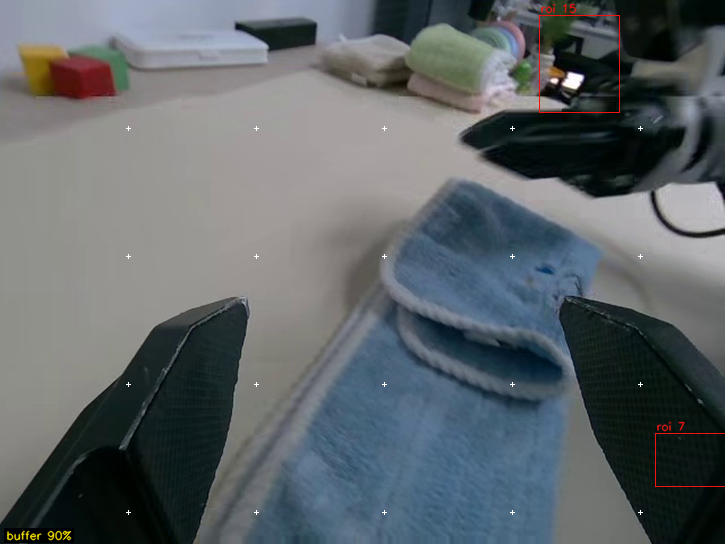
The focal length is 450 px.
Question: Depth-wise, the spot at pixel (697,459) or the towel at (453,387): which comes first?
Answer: Looks like the spot at pixel (697,459).

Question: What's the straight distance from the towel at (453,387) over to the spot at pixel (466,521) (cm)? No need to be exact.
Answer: Estimated: 6 centimetres.

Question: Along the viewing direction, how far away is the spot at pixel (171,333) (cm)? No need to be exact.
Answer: Roughly 7 centimetres.

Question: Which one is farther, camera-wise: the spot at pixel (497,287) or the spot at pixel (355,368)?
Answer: The spot at pixel (497,287) lies farther out.

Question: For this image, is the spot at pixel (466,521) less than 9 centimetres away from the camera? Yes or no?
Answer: No

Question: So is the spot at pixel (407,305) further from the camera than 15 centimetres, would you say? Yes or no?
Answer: Yes

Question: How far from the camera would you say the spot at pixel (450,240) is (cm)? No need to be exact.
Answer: Estimated at 29 centimetres.

